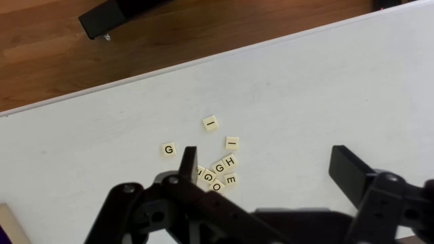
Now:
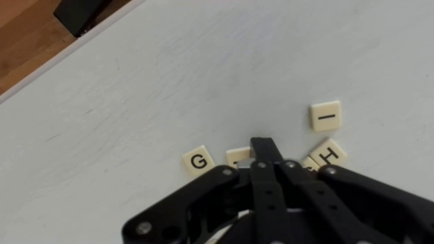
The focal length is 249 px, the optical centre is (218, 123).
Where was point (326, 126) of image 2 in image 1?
[230, 147]
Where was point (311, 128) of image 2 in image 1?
[224, 147]
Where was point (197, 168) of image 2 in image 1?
[167, 153]
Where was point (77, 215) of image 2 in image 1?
[94, 163]
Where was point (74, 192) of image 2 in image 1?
[98, 150]
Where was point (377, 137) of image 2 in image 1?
[252, 158]
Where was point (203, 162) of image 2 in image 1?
[171, 150]
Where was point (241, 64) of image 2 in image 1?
[199, 110]
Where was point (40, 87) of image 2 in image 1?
[102, 94]
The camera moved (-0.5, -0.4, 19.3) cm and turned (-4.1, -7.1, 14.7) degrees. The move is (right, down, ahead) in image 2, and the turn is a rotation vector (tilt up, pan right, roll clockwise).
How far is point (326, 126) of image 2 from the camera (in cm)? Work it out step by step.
Match in image 1: (230, 147)
Lens distortion: small
Without the rotation = (230, 147) rotated by (4.1, 7.1, -14.7) degrees = (264, 122)
Disparity in x = 264 - 326 = -62 px
Pixels from centre = 264 - 218 = 46 px
Depth = (focal length * move right - pixels from centre * move ahead) / disparity = (249 * (-0.5) - 46 * 19.3) / (-62) = (-124.5 - 887.8) / (-62) = -1012.3 / (-62) = 16.3 cm
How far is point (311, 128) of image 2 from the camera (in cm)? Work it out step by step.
Match in image 1: (224, 147)
Lens distortion: small
Without the rotation = (224, 147) rotated by (4.1, 7.1, -14.7) degrees = (258, 123)
Disparity in x = 258 - 311 = -53 px
Pixels from centre = 258 - 218 = 40 px
Depth = (focal length * move right - pixels from centre * move ahead) / disparity = (249 * (-0.5) - 40 * 19.3) / (-53) = (-124.5 - 772) / (-53) = -896.5 / (-53) = 16.9 cm
